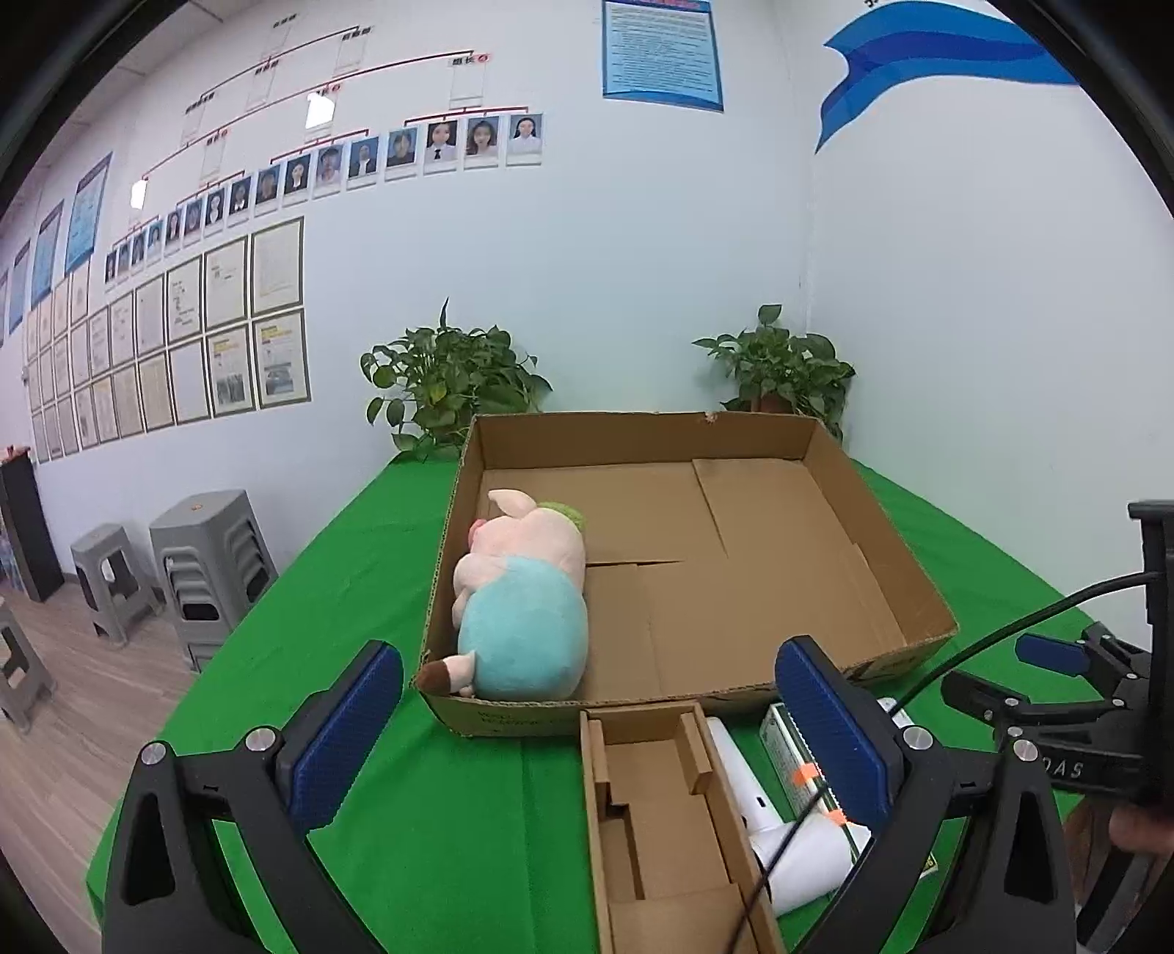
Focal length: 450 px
- If the arms must not cross, with one working from the image's left and the other from its right, which object goes to the left arm, the plush pig or the potted plant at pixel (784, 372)?
- the plush pig
- If the frame stays fixed, which way must the picture move to put the potted plant in the centre, right or left?
- left
